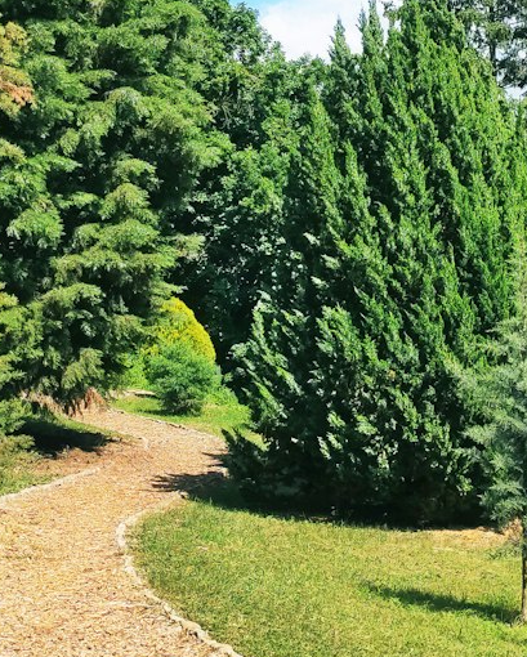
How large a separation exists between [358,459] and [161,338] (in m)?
14.5

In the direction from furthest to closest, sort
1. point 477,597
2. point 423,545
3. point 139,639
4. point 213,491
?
point 213,491, point 423,545, point 477,597, point 139,639

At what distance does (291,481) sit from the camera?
652 inches

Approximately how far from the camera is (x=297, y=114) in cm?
1917

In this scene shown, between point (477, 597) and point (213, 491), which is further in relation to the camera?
point (213, 491)

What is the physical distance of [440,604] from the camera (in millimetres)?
10758

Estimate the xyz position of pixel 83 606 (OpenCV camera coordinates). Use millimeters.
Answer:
(-1580, 2445, 10259)

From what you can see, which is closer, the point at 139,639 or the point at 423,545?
the point at 139,639

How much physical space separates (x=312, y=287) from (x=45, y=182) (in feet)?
16.4

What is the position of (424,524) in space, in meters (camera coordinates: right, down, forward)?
(2.38, 2.82, 15.70)

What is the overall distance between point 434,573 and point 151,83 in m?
10.8

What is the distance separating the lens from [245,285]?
89.5 feet

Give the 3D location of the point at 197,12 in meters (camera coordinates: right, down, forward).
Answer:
(-1.35, -6.34, 20.58)

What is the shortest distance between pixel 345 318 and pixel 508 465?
5246 mm

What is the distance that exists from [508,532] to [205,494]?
709 cm

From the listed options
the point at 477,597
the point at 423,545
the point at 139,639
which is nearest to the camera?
the point at 139,639

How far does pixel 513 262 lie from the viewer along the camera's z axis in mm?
15003

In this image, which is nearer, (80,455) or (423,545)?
(423,545)

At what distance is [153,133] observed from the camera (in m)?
19.3

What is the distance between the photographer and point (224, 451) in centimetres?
2274

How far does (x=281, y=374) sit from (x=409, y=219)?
9.74 feet

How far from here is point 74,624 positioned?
9640 mm

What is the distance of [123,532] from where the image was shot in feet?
44.9
